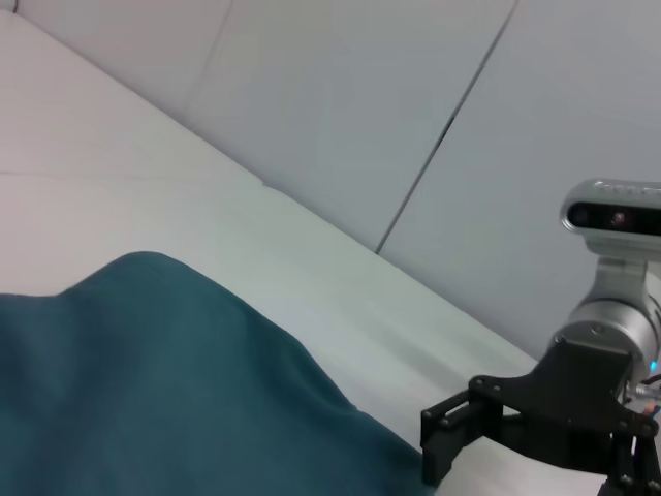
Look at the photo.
Question: Report the depth difference of pixel (156, 106) with respect to pixel (429, 316). In inches, please.
Answer: 10.3 inches

Question: What's the z-distance of pixel (608, 126) from the camera (inches)?
Answer: 29.8 inches

Question: How much further from the lens than pixel (307, 391) is pixel (476, 51) (inches)?
Answer: 15.4 inches

Question: Can you tell how far pixel (157, 92) is from the camera (inches)?
Answer: 38.8 inches

Question: What's the distance to pixel (319, 180) from the camera position (inches)?
Answer: 35.3 inches

